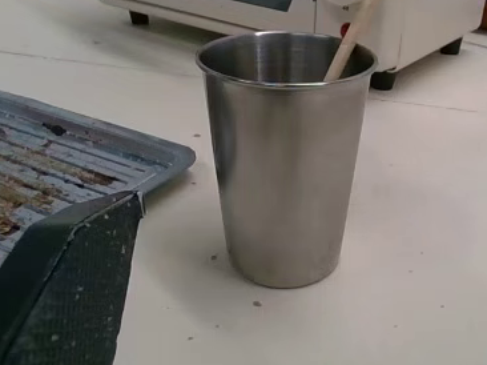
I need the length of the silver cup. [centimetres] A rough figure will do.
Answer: 10cm
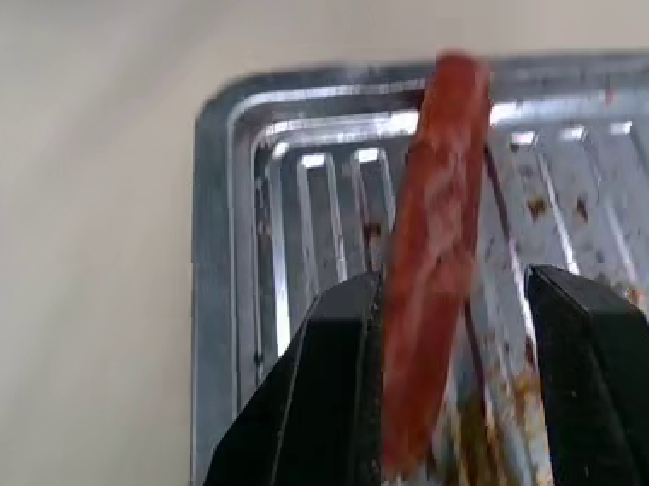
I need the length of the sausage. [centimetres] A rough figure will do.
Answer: 9cm
